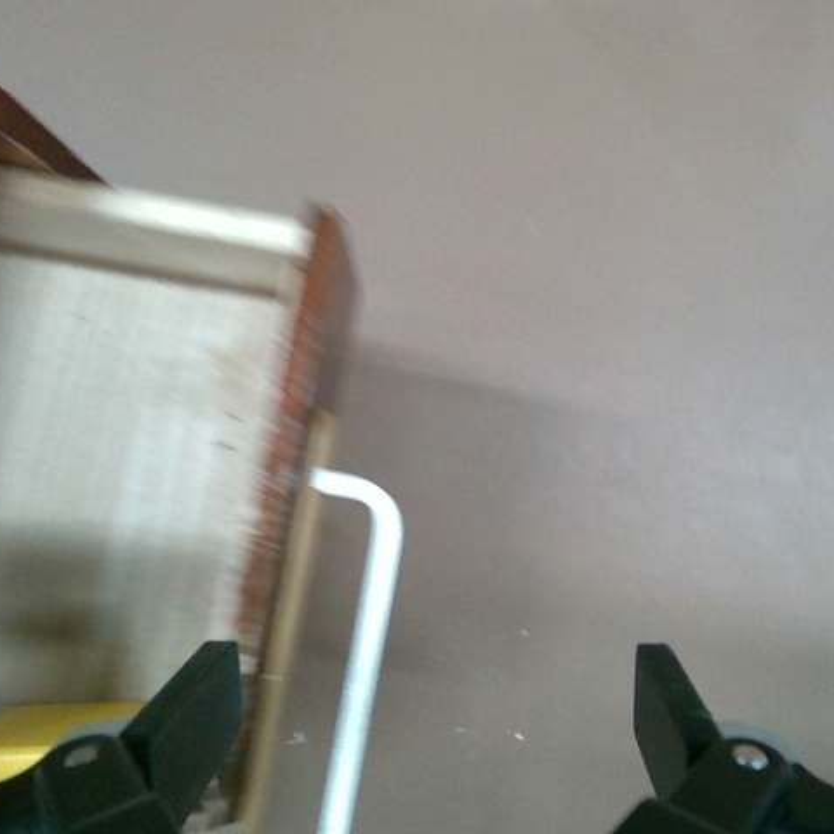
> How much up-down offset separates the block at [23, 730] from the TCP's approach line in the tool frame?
down: 4.1 cm
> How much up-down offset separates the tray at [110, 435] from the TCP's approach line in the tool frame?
up: 5.0 cm
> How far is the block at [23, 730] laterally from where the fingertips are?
left: 13.7 cm
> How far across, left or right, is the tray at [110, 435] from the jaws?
left: 13.0 cm
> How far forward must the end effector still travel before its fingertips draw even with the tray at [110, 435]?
roughly 9.5 cm
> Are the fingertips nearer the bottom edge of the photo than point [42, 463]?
yes
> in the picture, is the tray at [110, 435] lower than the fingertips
no
